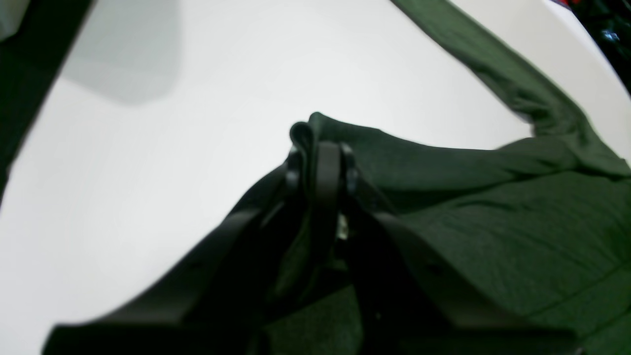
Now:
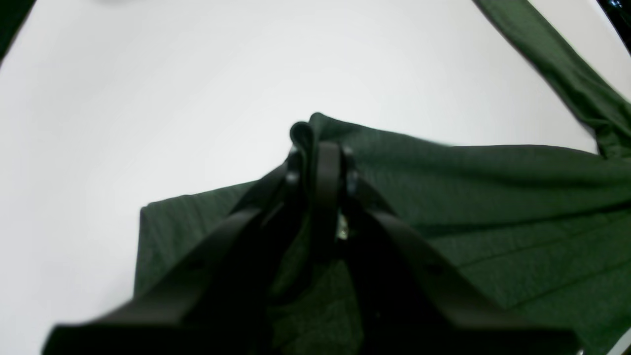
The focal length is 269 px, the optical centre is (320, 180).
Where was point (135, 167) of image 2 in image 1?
[151, 261]
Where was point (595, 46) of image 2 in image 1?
[581, 94]
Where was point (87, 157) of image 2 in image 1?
[107, 254]
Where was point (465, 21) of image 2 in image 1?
[455, 84]
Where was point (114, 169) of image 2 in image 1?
[131, 264]
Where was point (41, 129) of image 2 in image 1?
[65, 229]
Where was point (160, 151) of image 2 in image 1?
[175, 242]
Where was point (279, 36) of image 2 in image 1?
[283, 117]
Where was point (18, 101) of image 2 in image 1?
[46, 203]
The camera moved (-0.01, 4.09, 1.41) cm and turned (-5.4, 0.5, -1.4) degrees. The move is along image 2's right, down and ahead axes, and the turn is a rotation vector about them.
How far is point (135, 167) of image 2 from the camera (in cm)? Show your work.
Match in image 1: (151, 261)
Lens distortion: small
Corrected for the turn = (151, 261) rotated by (5.4, -0.5, 1.4) degrees = (150, 230)
Disparity in y = 230 - 167 = 63 px
Pixels from centre = 230 - 180 = 50 px
Depth = (focal length * move down - pixels from centre * move ahead) / disparity = (269 * 4.09 - 50 * 1.41) / 63 = (1100.21 - 70.5) / 63 = 1029.71 / 63 = 16.3 cm
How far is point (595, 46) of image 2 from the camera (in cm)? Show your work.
Match in image 1: (581, 94)
Lens distortion: too large to triangulate
Estimated depth ~ 43.1 cm
